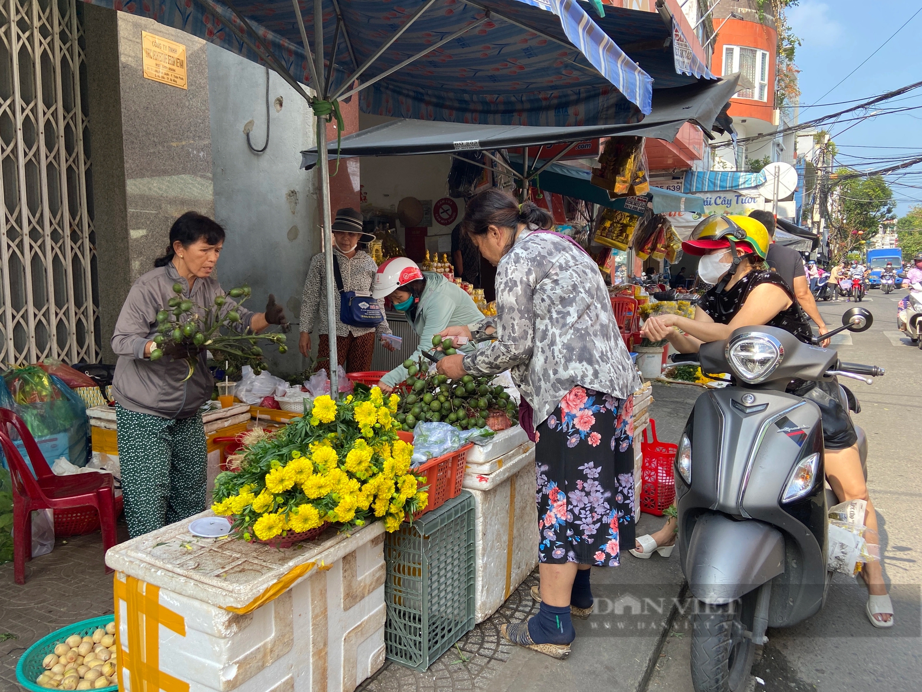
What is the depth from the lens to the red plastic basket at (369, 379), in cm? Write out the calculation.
Edges: (346, 374), (385, 374)
Real span across the view ≈ 24.3 cm
Span in the image = 385 − 346 = 39 px
Focal length ≈ 630 px
Distance from the camera = focal length × real span ÷ span in the image = 630 × 24.3 ÷ 39 = 392.5 cm
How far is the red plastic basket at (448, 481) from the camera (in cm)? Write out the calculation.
Edges: (473, 443), (416, 519)
Real span across the view ≈ 38.3 cm
Span in the image = √((473 − 416)² + (519 − 443)²) = 95 px
Distance from the camera = focal length × real span ÷ span in the image = 630 × 38.3 ÷ 95 = 254.0 cm
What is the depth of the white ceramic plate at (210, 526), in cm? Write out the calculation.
Edges: (188, 526), (231, 526)
Real span across the view ≈ 14.6 cm
Span in the image = 231 − 188 = 43 px
Distance from the camera = focal length × real span ÷ span in the image = 630 × 14.6 ÷ 43 = 213.9 cm
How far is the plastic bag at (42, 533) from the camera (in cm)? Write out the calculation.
Edges: (43, 508), (42, 555)
Real span across the view ≈ 24.9 cm
Span in the image = √((43 − 42)² + (555 − 508)²) = 47 px
Distance from the camera = focal length × real span ÷ span in the image = 630 × 24.9 ÷ 47 = 333.8 cm
